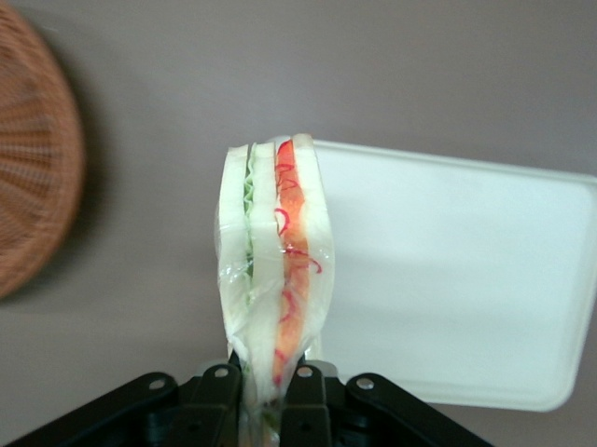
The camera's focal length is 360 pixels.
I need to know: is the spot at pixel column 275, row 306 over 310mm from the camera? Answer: no
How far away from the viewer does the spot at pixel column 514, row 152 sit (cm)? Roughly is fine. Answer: The spot at pixel column 514, row 152 sits about 38cm away.
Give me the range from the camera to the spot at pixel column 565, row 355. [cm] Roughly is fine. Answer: About 41cm from the camera.
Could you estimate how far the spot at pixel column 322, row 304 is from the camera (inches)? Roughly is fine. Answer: About 5in.
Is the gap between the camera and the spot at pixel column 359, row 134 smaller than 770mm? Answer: yes
